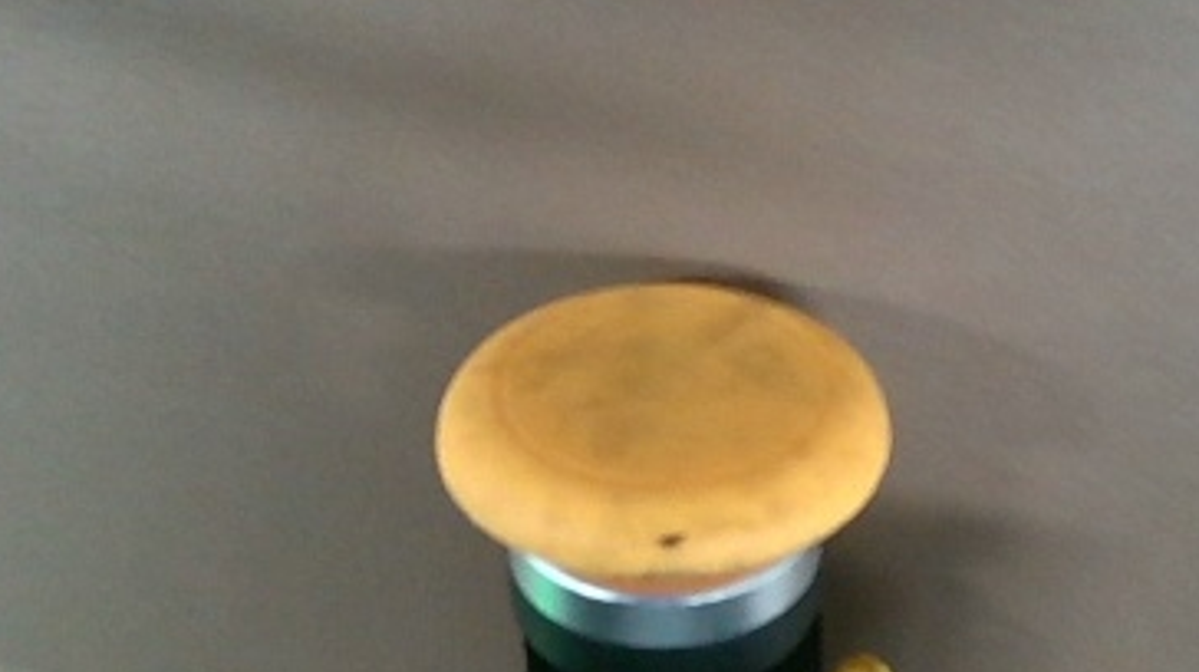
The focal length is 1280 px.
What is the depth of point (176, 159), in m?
0.123
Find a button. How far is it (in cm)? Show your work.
Position in the image: (667, 571)
Edges: (436, 439), (891, 439)
Apparent size = 891 - 436 = 455 px
True size ≈ 3.8 cm
Depth = focal length * true size / apparent size = 1280 * 3.8 / 455 = 10.7 cm
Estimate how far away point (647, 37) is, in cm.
11.1
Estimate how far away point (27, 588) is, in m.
0.156
